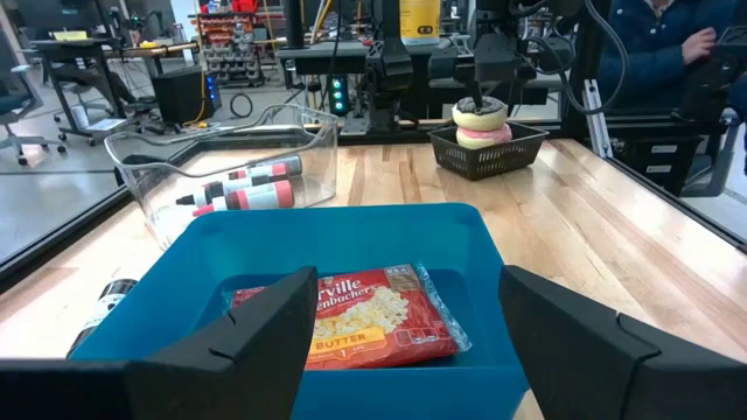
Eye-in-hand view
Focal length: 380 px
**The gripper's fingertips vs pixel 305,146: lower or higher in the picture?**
In the picture, the gripper's fingertips appear lower than pixel 305,146.

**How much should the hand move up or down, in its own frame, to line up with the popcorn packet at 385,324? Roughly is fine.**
The TCP, moving up or down in the end effector's frame to center on the popcorn packet at 385,324, needs to go 12cm down.

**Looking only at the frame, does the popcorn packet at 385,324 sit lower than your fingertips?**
Yes.

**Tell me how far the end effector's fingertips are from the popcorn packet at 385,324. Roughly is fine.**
Straight-line range from the fingertips to the popcorn packet at 385,324: 18cm.

